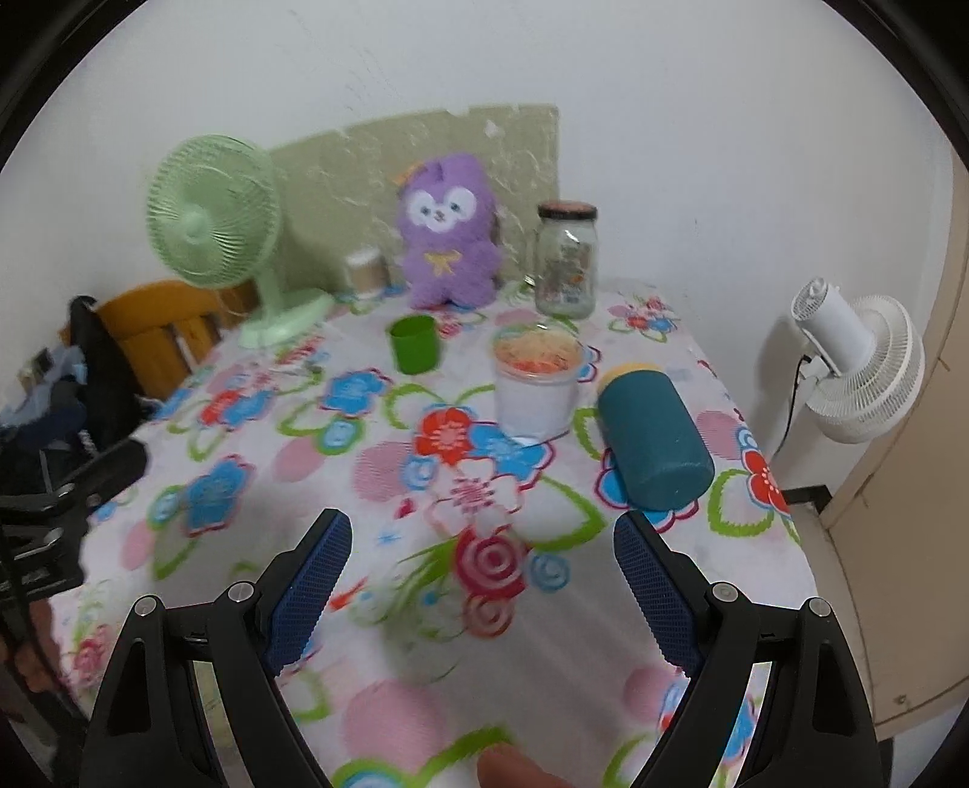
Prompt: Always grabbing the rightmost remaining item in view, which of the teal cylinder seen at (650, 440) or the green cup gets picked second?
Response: the green cup

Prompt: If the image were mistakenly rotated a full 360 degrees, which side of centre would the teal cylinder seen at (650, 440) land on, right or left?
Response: right

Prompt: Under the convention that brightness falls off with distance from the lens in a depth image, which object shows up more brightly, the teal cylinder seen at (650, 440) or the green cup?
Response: the teal cylinder

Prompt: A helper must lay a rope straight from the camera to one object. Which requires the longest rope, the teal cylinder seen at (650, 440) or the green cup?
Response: the green cup

